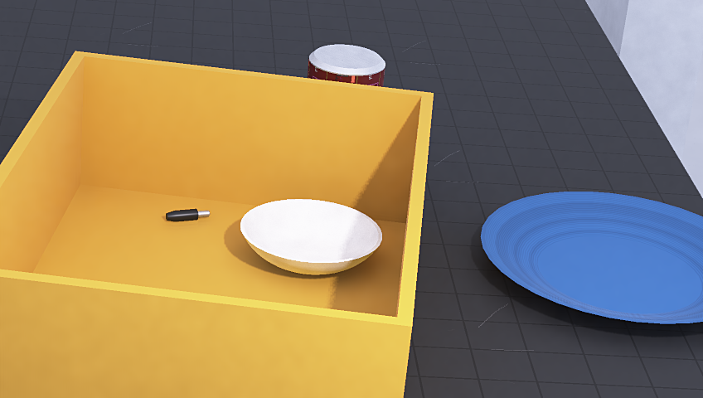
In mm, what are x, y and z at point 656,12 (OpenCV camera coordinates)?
(421, -257, 2367)

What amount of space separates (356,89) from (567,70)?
1.621 ft

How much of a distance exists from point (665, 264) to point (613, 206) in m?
0.086

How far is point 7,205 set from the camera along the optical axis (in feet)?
3.952

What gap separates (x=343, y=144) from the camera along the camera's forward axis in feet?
4.703

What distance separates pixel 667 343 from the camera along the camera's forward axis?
4.322ft

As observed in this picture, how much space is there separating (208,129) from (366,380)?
422 millimetres

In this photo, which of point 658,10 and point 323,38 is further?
point 658,10

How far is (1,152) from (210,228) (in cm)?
23.0

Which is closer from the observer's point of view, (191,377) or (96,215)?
(191,377)

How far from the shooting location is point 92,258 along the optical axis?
134.8 cm

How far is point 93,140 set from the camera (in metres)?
1.450

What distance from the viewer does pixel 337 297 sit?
1.328m

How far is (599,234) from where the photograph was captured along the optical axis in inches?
57.94

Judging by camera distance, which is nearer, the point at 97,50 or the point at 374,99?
the point at 374,99

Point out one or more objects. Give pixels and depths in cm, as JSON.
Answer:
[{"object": "bowl", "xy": [311, 235], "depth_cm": 141.0}, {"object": "plug", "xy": [186, 215], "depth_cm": 141.7}]

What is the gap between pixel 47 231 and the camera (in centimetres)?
135.5

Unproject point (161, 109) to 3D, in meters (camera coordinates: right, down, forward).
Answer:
(-0.159, -0.074, 1.433)
